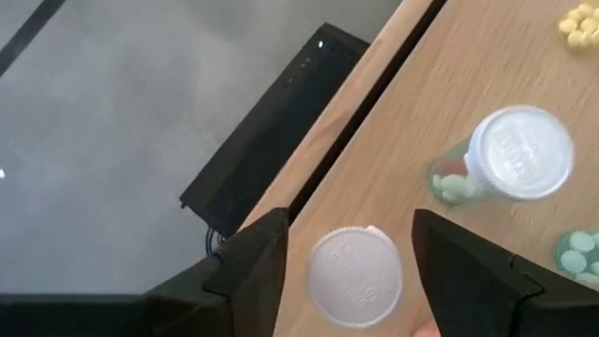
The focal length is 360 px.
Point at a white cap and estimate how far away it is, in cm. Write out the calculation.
Pixel: (518, 159)
Endpoints: (471, 137), (572, 167)
Span in pixels = √((572 - 471)² + (167 - 137)²) = 105 px
True span ≈ 2.7 cm
Distance from the camera = focal length · true span / span in pixels = 360 · 2.7 / 105 = 9.3 cm
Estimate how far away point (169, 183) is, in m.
1.13
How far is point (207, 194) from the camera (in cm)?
65.3
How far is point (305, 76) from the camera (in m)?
0.68
